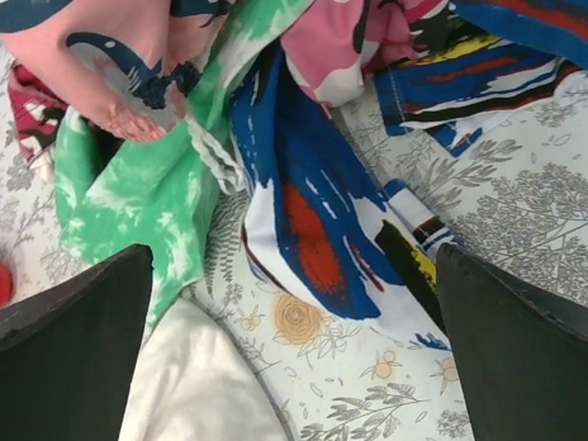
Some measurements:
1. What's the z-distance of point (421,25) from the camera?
About 11 inches.
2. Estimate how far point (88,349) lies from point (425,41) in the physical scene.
About 11 inches.
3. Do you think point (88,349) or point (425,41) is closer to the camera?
Point (88,349).
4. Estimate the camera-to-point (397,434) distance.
About 14 inches.
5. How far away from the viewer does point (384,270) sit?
About 13 inches.
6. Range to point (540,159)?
About 13 inches.
